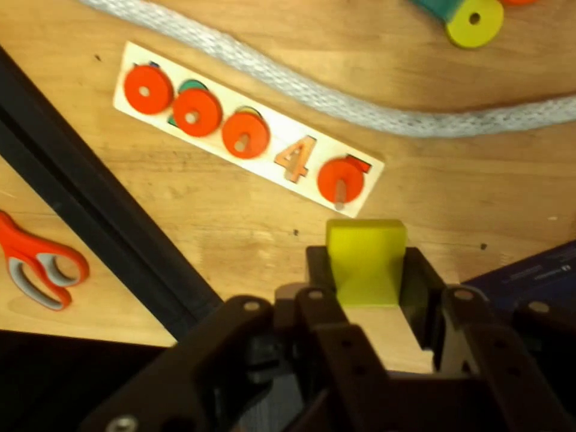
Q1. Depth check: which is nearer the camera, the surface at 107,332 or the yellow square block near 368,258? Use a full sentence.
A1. Between the yellow square block near 368,258 and the surface at 107,332, the nearer to the camera turns out to be the yellow square block near 368,258.

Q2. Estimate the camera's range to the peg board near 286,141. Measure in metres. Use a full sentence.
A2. The range from the camera to the peg board near 286,141 is 0.345 m.

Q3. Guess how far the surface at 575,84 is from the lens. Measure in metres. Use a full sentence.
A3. The camera depth at the surface at 575,84 is 0.308 m.

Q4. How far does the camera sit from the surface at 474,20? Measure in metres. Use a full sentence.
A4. In camera coordinates, the surface at 474,20 has a depth of 0.291 m.

